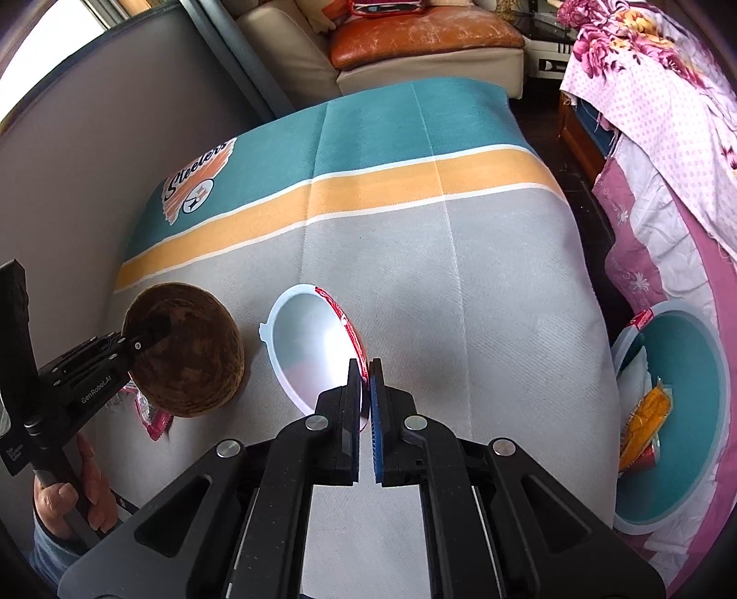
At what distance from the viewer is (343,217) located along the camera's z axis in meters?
0.23

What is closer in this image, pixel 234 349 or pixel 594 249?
pixel 234 349

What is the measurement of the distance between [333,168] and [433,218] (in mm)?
116

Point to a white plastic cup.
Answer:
(309, 341)

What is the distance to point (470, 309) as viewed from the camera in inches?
6.73

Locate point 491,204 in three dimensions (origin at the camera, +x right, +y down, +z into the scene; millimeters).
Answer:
(97, -71, 193)

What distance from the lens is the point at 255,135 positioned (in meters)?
0.34

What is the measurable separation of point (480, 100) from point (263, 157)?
0.27 metres

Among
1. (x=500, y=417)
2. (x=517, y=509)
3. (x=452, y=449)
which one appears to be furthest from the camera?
(x=500, y=417)

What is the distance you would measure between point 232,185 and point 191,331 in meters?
0.20

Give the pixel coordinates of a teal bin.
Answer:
[677, 415]

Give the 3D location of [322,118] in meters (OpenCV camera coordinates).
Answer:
(-0.053, -0.225, 0.304)

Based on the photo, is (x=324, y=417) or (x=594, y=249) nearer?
(x=324, y=417)

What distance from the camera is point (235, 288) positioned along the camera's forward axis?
0.783 ft

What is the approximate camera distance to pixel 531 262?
16.7 cm

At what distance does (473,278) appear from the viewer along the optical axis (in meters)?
0.18

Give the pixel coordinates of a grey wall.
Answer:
(69, 161)

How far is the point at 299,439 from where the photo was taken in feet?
0.23

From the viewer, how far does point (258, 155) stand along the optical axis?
313 millimetres

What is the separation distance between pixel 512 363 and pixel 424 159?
184mm
